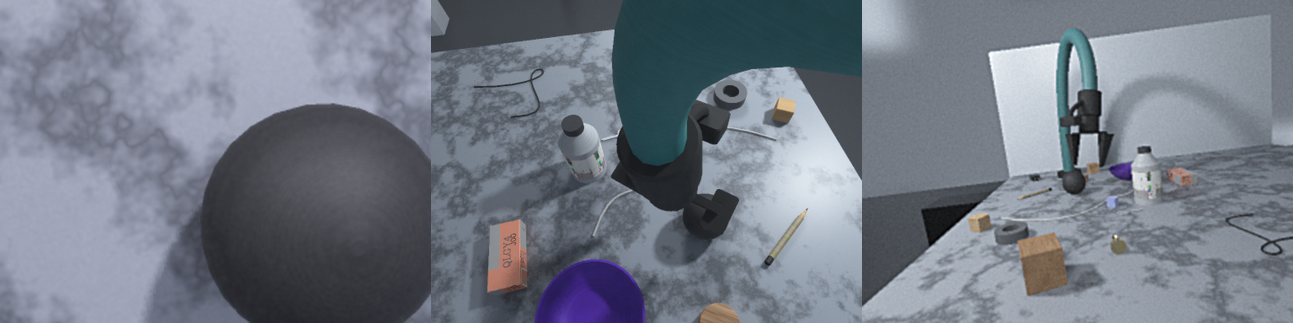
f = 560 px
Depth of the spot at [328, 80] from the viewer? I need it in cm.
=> About 19 cm
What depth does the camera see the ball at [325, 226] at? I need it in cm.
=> About 12 cm
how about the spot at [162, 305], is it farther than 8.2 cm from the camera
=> Yes
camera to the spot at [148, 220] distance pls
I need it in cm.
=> About 19 cm
